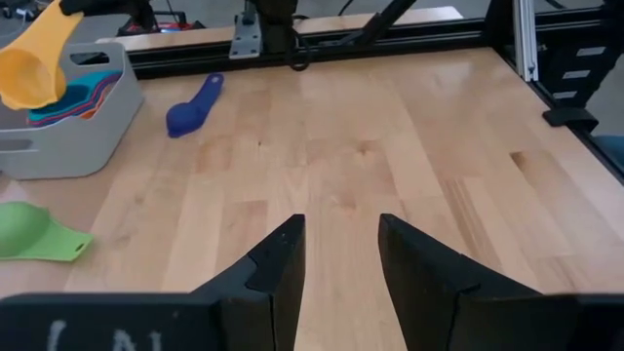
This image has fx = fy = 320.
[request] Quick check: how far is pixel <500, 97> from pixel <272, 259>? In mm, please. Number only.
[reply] 466
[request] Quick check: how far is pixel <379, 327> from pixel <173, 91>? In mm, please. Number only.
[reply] 451
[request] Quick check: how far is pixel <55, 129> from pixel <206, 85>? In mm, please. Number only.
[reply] 205
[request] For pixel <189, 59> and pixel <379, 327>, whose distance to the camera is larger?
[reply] pixel <189, 59>
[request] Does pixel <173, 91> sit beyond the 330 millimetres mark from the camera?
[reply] yes
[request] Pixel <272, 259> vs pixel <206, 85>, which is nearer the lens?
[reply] pixel <272, 259>
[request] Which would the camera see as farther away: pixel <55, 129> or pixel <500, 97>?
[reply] pixel <500, 97>
